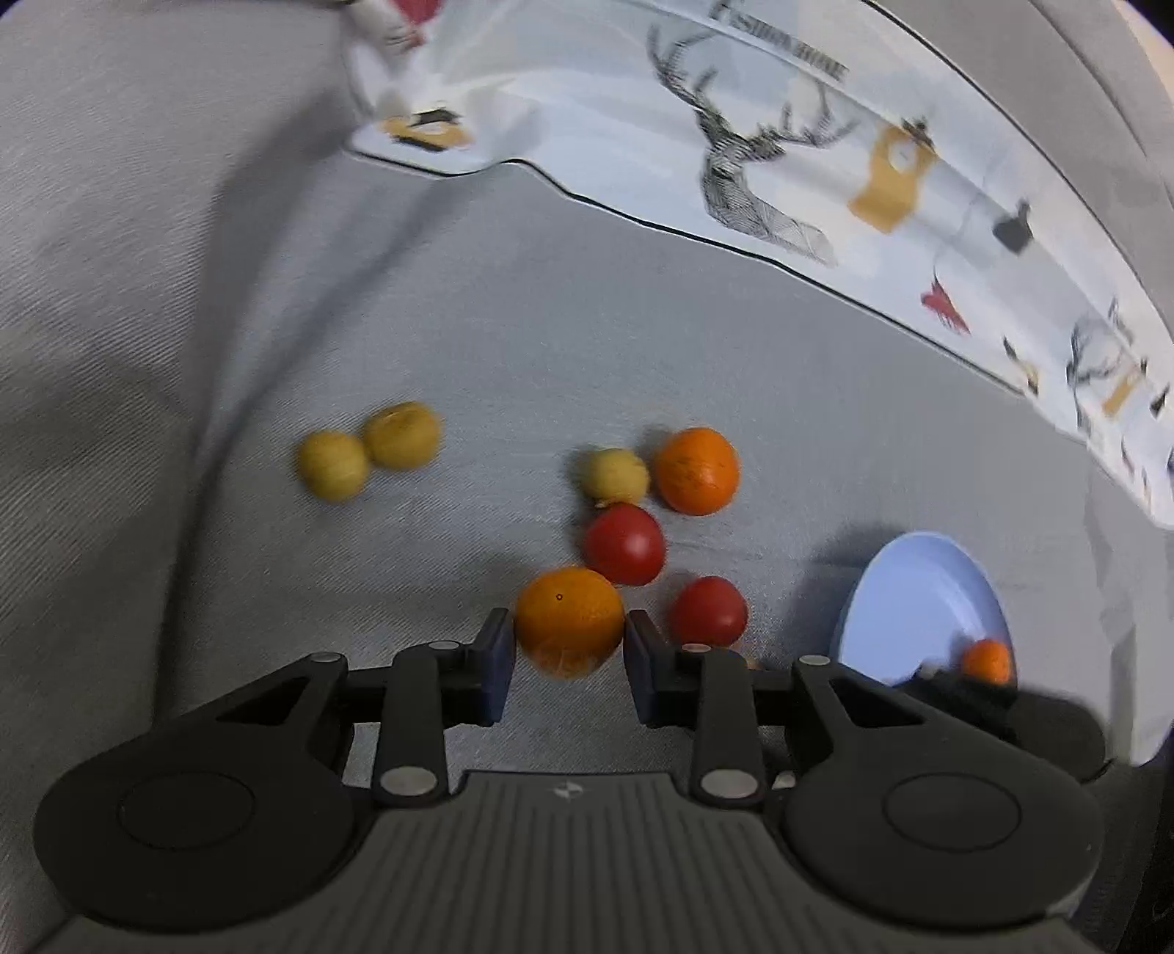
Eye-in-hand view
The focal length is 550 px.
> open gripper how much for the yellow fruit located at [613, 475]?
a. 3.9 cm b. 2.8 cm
b. 2.8 cm
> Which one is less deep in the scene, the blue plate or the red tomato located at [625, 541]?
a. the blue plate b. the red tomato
b. the red tomato
